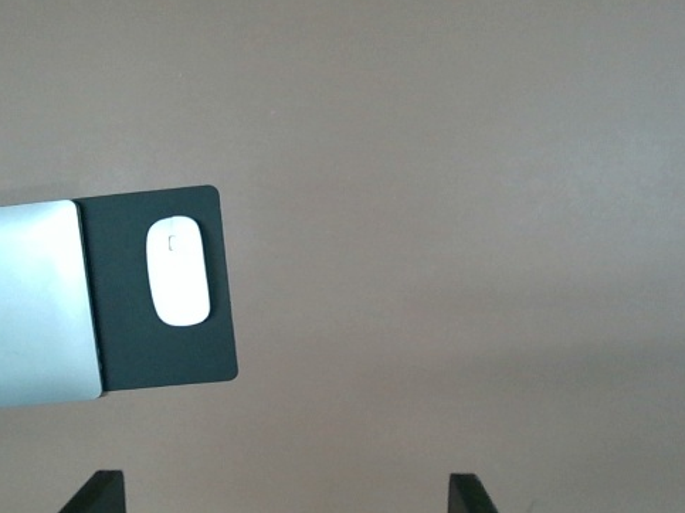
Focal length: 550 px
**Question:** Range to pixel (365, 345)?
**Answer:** 58.2 centimetres.

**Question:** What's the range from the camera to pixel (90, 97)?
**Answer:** 56.7 centimetres.

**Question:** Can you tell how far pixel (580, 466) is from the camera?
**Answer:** 59.2 centimetres.

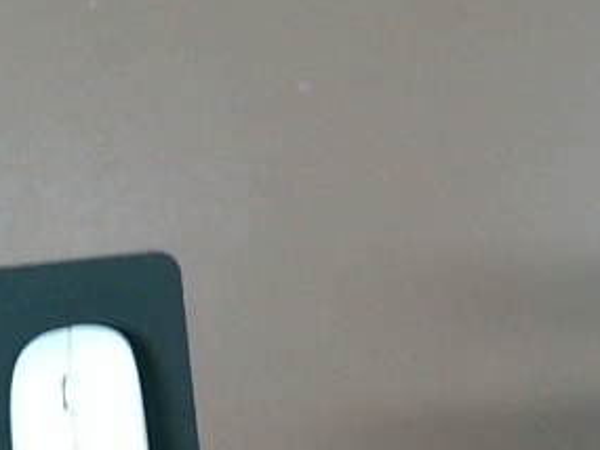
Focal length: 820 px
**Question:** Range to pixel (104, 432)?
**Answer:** 35.4 centimetres.

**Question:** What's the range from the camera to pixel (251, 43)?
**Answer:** 37.0 centimetres.

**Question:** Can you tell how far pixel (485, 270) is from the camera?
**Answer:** 36.2 centimetres.

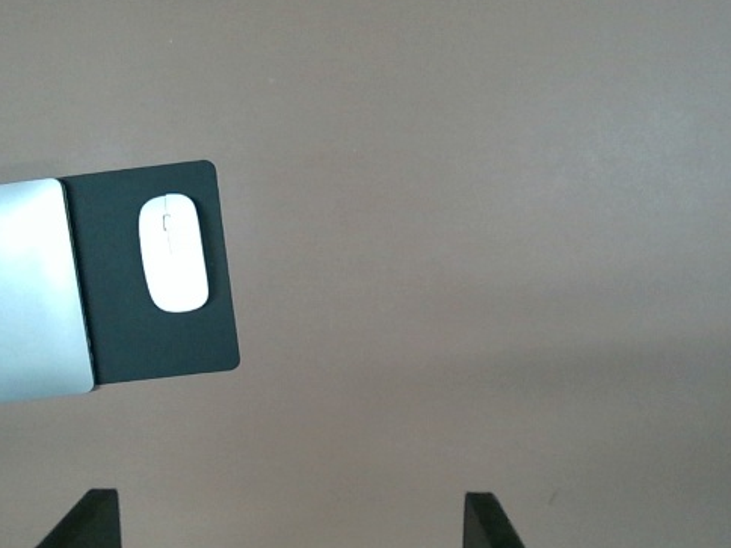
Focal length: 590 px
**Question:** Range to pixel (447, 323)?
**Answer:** 59.0 centimetres.

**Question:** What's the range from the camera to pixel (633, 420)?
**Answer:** 61.0 centimetres.

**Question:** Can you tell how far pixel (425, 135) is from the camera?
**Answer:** 57.7 centimetres.

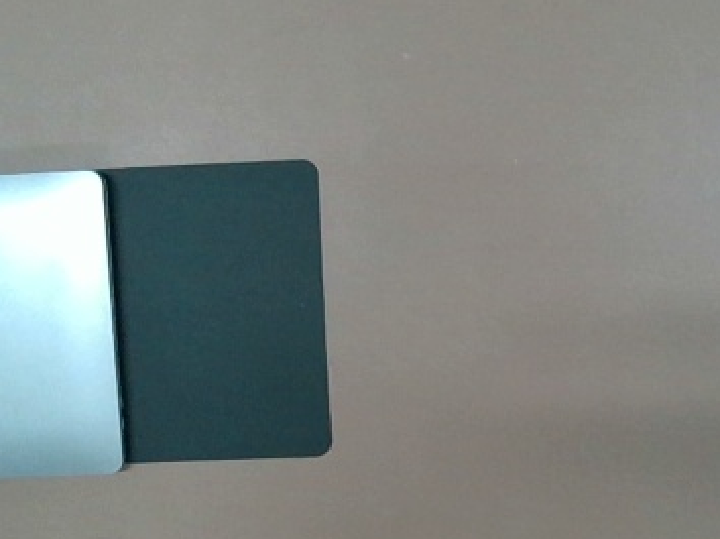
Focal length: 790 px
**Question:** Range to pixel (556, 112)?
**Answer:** 53.7 centimetres.

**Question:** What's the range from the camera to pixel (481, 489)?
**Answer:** 54.9 centimetres.

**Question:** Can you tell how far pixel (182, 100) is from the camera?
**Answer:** 55.5 centimetres.

